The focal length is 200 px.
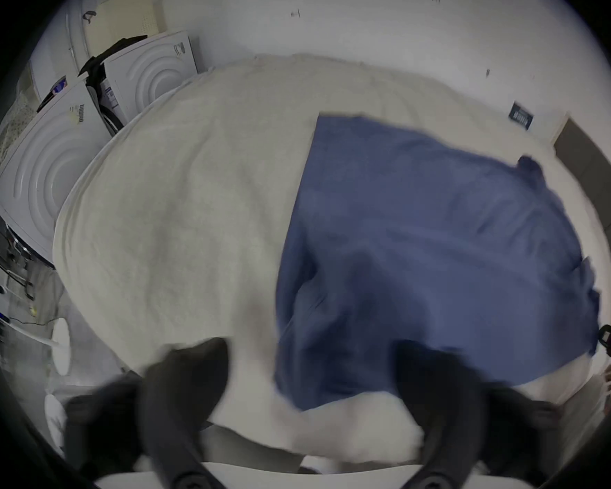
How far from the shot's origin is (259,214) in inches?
7.12

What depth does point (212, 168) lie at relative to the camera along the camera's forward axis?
8.55 inches

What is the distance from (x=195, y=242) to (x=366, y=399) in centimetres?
19.6

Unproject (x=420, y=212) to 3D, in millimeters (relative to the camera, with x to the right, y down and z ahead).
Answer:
(116, -33, 177)

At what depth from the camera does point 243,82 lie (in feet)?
1.34

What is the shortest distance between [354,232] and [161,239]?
196 mm

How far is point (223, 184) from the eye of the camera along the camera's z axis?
20.2 centimetres

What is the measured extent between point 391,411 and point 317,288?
0.12 meters

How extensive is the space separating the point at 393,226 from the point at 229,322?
17.3cm

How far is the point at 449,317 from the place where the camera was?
132 mm

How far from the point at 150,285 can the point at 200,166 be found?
0.516 ft

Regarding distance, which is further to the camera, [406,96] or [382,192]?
[406,96]

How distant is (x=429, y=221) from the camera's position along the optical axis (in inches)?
6.79

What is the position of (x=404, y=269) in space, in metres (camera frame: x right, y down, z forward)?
(0.089, 0.022, 0.162)

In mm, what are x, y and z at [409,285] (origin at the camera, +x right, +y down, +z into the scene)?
(91, 36, 154)

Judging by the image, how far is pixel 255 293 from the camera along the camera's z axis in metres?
0.15

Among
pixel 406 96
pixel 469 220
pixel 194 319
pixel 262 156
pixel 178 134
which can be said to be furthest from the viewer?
pixel 406 96

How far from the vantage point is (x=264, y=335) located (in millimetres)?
132

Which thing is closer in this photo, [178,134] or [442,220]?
[442,220]

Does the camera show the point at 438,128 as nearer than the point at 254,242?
No

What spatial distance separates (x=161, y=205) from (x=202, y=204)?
6.5 cm

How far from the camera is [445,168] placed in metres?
0.21

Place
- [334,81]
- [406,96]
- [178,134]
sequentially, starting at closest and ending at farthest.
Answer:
[178,134] < [406,96] < [334,81]
